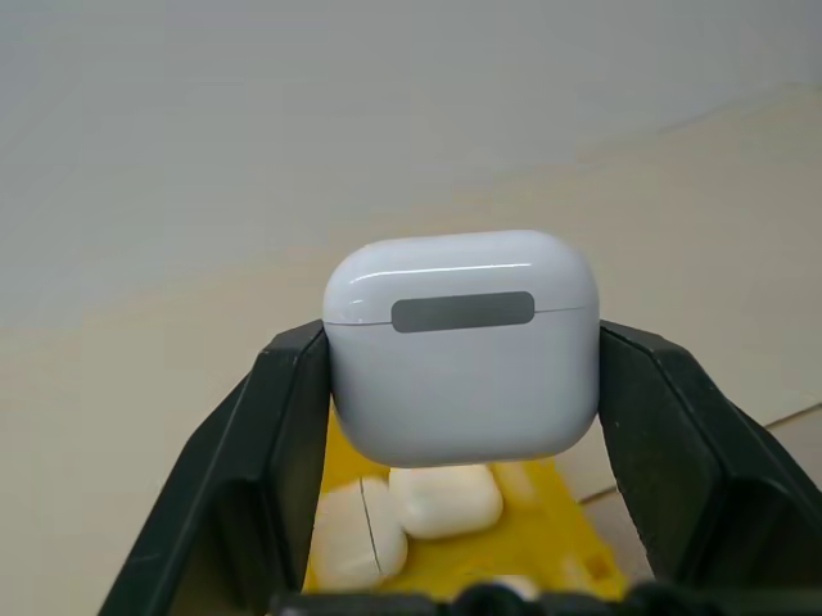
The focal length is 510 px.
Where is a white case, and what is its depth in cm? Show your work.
Position in the image: (461, 344)
Edge pixels: (331, 358), (597, 339)
Span in pixels = sqrt((597 - 331)^2 + (358 - 339)^2) = 267 px
True span ≈ 4.7 cm
Distance = focal length * true span / span in pixels = 510 * 4.7 / 267 = 9.0 cm
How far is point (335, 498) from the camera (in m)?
0.243
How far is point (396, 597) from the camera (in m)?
0.046
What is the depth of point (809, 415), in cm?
25.4
